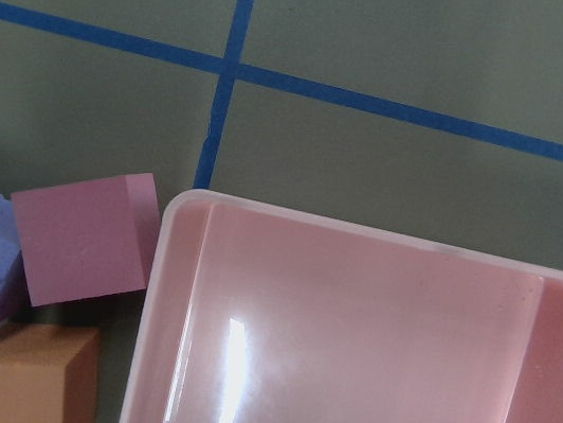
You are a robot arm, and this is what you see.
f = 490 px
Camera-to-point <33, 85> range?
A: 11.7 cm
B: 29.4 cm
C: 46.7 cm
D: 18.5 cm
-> B
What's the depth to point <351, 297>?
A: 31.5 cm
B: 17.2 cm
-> A
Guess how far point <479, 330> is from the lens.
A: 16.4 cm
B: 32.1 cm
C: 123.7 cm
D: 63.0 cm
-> B
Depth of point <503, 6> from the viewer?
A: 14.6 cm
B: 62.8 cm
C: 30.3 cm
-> C
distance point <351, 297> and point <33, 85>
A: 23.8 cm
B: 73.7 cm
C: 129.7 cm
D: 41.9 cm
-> A
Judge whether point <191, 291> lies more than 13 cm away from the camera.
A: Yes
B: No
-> A
